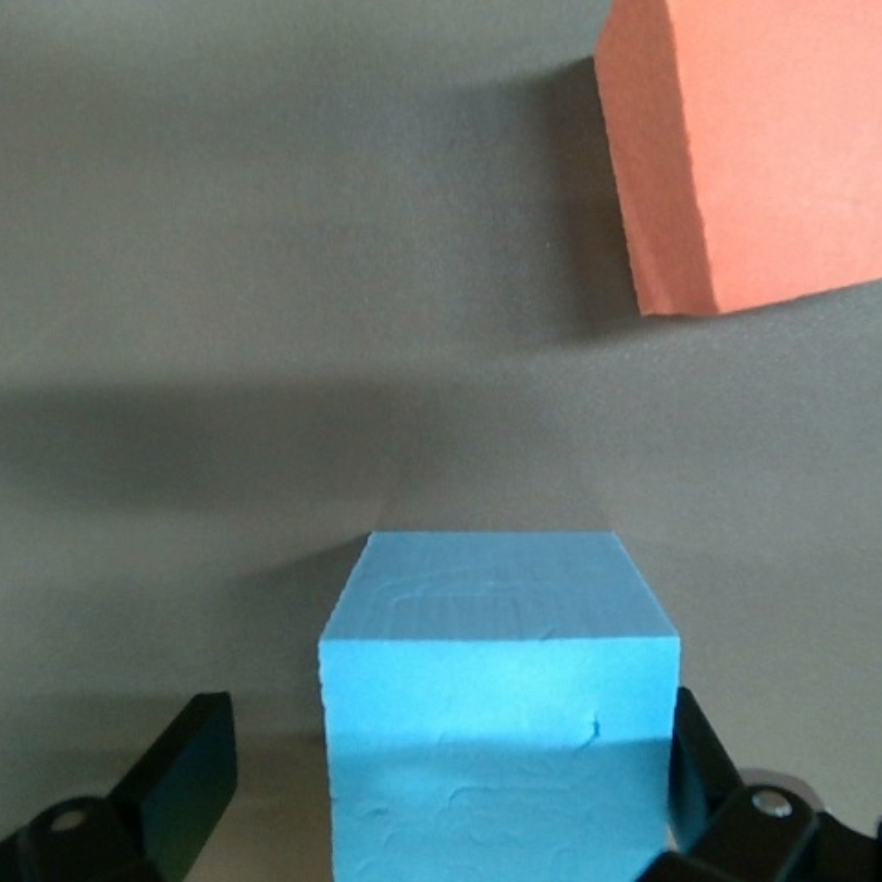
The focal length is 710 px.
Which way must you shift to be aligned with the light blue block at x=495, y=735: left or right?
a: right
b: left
a
